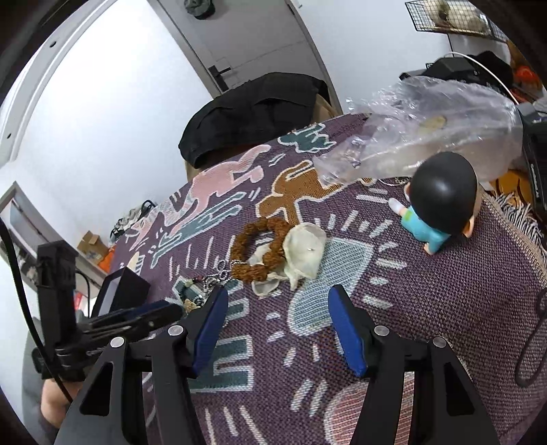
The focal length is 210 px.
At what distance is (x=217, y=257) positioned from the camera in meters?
0.288

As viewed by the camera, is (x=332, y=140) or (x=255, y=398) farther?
(x=332, y=140)

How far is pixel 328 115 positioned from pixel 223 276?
517 mm

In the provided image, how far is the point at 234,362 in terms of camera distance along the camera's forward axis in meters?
0.175

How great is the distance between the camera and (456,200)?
10.3 cm

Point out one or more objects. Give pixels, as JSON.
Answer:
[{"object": "crumpled clear plastic bag", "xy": [427, 136]}]

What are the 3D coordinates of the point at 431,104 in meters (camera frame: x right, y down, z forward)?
(0.195, -0.165, 0.172)

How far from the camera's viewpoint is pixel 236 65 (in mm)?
1150

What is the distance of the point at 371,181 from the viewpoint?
0.250 metres

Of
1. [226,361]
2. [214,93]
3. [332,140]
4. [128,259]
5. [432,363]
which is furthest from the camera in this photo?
[214,93]

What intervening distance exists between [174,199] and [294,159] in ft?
1.040

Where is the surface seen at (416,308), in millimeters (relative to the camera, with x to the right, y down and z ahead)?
(112, 58, 135)

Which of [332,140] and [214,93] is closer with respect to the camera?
[332,140]

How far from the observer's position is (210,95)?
4.193 ft

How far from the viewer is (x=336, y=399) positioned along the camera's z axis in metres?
0.118

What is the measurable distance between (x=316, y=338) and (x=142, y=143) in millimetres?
1924

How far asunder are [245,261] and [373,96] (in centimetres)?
30.7

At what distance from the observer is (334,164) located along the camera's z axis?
0.238 m
